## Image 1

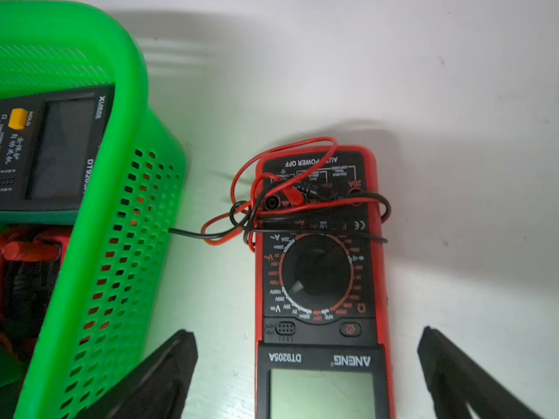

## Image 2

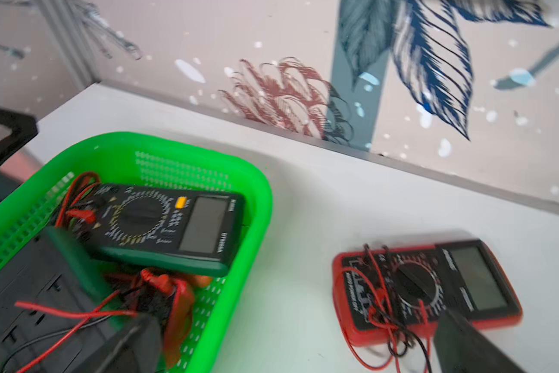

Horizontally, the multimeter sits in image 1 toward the left.
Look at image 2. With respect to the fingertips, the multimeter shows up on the right side of the frame.
